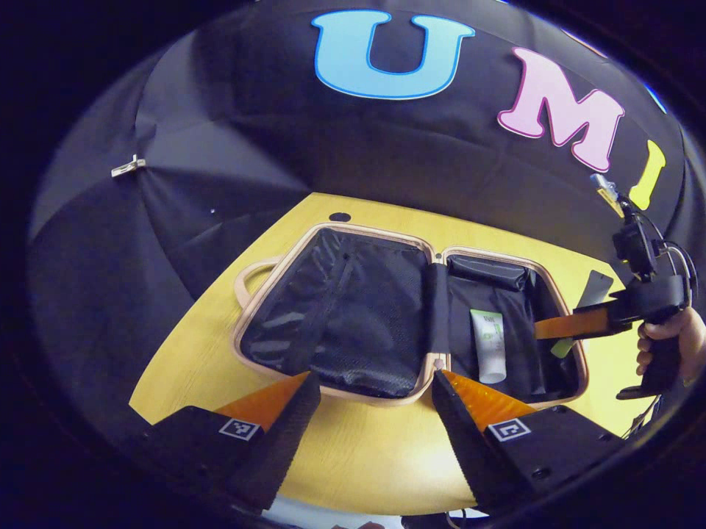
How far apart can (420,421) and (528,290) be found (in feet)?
1.15

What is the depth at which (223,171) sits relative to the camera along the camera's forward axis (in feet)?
1.71

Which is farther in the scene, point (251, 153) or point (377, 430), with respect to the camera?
point (251, 153)

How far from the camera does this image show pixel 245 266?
440mm

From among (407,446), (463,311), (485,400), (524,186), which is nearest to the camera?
(485,400)

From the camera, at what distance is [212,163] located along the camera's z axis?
1.607 feet

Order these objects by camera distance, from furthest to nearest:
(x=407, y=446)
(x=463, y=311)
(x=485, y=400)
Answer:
(x=463, y=311)
(x=407, y=446)
(x=485, y=400)

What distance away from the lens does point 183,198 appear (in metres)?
0.48

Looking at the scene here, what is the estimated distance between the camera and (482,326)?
1.055 feet

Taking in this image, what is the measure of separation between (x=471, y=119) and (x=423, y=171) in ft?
0.64

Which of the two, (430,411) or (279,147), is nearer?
(430,411)

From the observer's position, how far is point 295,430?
0.08m

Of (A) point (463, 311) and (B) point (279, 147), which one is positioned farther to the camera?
(B) point (279, 147)

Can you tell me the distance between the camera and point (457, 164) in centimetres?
46.6

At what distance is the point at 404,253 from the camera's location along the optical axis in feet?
1.34

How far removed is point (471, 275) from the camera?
0.40 meters

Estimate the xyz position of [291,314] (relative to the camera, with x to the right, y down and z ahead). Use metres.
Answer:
(-0.085, 0.078, 0.309)

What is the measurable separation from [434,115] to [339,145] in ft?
0.78

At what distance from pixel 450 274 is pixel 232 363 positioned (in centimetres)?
40.8

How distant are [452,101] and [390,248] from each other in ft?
1.24

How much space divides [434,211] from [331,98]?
43.7cm

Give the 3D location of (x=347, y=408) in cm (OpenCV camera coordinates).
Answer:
(-1.2, 20.3, 24.4)

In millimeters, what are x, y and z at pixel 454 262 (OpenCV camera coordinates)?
(184, -4, 398)
